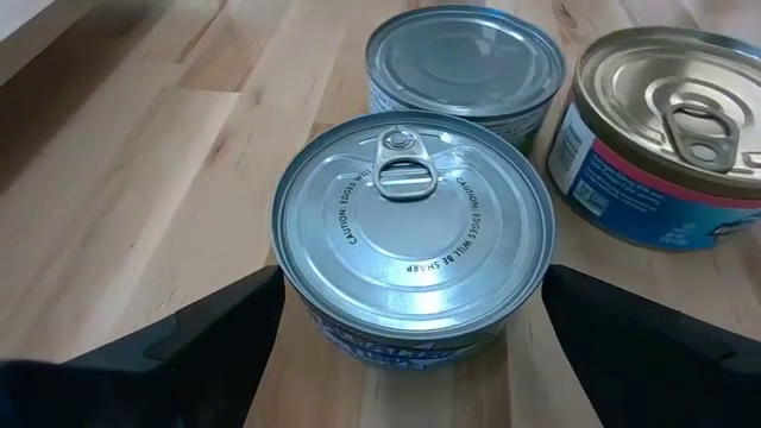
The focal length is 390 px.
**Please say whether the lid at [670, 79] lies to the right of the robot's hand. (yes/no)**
Yes

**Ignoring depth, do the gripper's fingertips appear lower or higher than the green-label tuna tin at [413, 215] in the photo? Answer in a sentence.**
In the photo, the gripper's fingertips appear lower than the green-label tuna tin at [413, 215].

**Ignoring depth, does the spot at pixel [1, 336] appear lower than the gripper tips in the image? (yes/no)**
Yes.

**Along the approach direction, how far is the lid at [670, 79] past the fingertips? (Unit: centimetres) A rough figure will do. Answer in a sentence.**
The along-axis distance from the fingertips to the lid at [670, 79] works out to 5 centimetres.

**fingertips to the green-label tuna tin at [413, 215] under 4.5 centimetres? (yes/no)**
Yes

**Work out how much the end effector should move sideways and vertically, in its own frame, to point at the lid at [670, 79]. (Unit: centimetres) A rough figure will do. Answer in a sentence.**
The in-plane displacement from the gripper axis to the lid at [670, 79] amounts to 10 centimetres to the right and 6 centimetres up.

